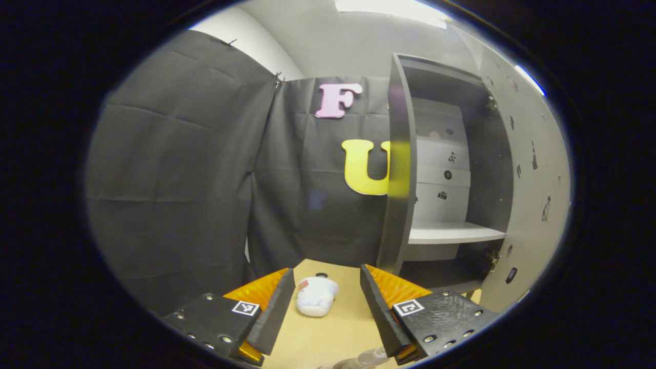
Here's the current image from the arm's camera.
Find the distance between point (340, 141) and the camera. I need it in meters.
0.885
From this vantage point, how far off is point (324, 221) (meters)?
0.863
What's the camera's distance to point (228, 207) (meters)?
0.759
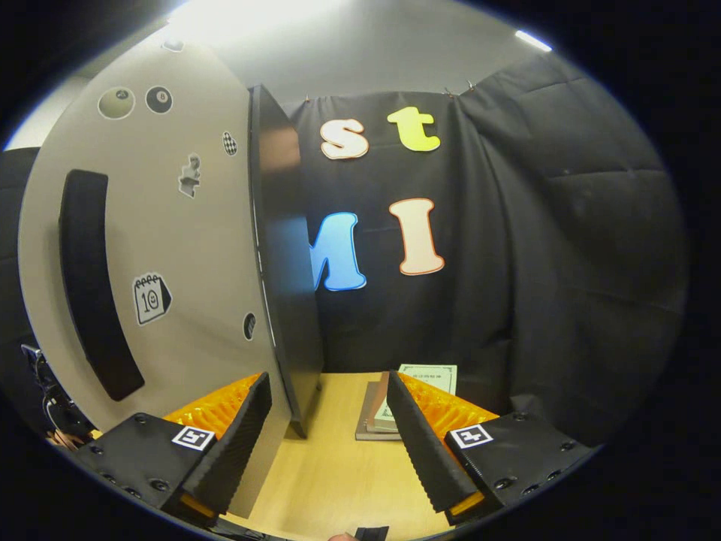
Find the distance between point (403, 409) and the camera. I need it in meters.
0.106
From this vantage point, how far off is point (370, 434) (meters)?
0.441
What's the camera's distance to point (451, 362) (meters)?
0.763
